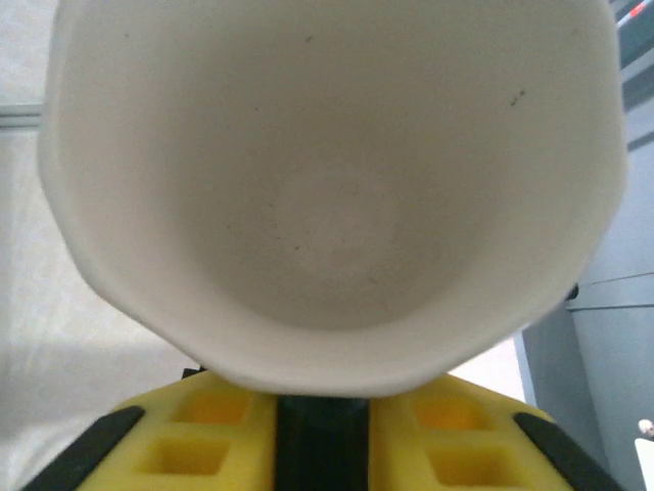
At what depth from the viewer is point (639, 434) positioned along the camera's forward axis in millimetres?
2575

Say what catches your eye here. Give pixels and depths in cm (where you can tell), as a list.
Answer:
- handle (321, 435): 6.7 cm
- mug (327, 205)

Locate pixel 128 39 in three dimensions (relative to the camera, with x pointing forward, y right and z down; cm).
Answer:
(7.2, -3.6, -3.7)

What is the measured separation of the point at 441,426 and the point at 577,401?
3496 mm

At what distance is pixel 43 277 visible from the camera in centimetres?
67.7

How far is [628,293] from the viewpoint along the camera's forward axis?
101.04 inches

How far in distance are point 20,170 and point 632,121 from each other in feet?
10.062

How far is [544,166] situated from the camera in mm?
72

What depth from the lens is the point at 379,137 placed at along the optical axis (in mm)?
117

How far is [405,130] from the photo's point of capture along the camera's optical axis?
0.110 metres

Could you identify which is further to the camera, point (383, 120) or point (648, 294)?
point (648, 294)

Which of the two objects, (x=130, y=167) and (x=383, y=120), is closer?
(x=130, y=167)

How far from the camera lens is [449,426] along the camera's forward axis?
0.070 meters

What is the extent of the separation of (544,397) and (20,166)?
3.223 metres

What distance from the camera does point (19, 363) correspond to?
0.644 meters

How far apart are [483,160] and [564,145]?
0.023 m

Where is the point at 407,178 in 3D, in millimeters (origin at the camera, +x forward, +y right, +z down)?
(118, 24, -19)
